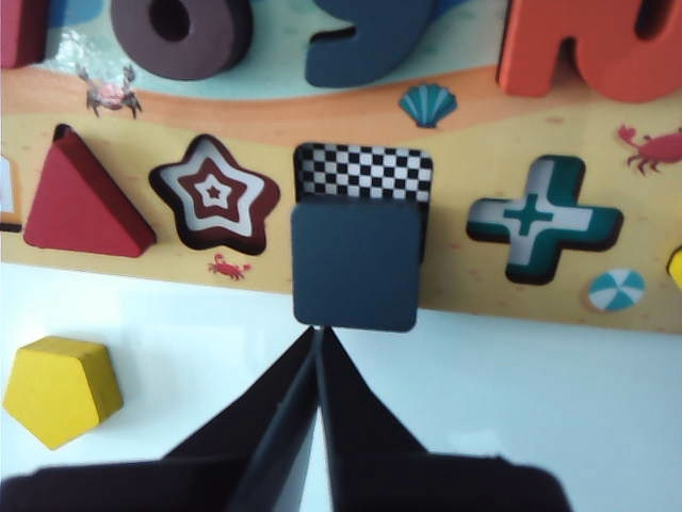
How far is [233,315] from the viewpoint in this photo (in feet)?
0.524

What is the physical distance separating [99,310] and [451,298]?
118mm

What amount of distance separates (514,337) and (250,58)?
0.109m

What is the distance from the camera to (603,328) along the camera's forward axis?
144 mm

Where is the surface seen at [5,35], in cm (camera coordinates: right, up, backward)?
(-7.9, 5.1, -11.1)

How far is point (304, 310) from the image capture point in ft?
0.429

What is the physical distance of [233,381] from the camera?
169 millimetres

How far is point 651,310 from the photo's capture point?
5.32 inches

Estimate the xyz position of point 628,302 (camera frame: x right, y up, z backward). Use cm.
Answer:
(7.8, -1.3, -13.5)

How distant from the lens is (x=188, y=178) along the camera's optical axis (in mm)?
137

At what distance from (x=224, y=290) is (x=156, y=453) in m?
0.077

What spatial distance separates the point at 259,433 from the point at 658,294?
0.115 m

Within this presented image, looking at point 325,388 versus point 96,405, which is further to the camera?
point 96,405

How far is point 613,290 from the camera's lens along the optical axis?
0.134 m

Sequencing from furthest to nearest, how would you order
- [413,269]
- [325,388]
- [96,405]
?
[96,405] > [413,269] > [325,388]

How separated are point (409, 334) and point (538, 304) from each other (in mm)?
39

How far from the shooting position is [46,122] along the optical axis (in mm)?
131

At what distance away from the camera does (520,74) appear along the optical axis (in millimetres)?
102

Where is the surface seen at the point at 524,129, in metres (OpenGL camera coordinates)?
(0.042, 0.029, -0.114)

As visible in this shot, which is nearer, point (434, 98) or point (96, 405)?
point (434, 98)

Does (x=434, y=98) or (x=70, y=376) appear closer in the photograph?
(x=434, y=98)

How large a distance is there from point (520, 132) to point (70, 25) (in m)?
0.110

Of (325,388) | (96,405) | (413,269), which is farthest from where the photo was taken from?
(96,405)
